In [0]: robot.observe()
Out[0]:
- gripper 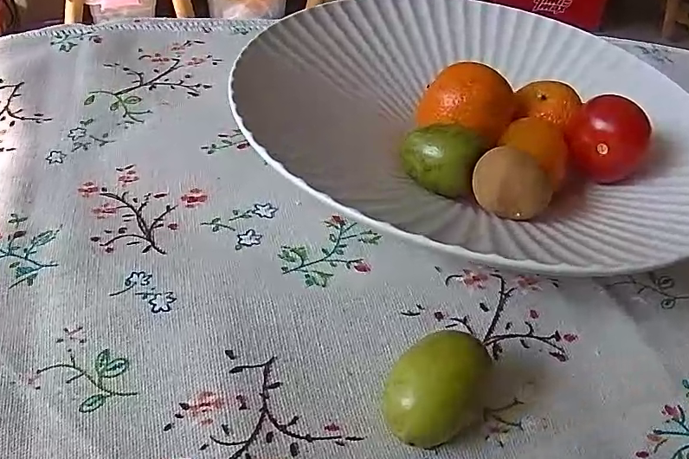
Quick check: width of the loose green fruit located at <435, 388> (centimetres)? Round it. 3 centimetres.
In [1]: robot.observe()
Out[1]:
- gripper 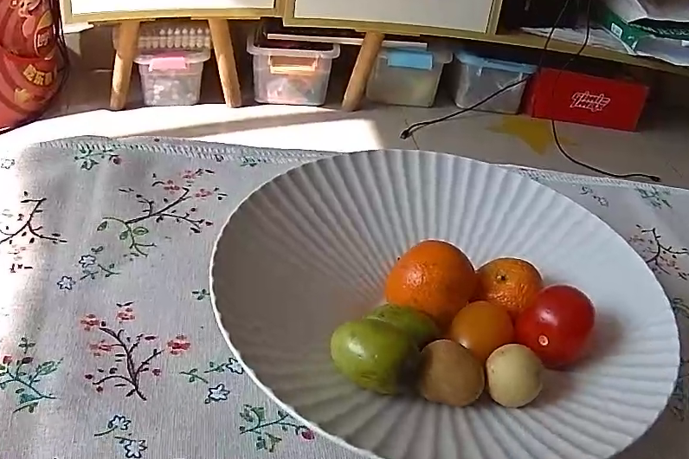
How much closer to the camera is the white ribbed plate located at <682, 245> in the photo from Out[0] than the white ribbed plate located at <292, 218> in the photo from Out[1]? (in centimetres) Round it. 12 centimetres.
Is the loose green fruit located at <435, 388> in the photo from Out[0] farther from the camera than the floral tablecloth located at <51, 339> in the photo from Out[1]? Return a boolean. False
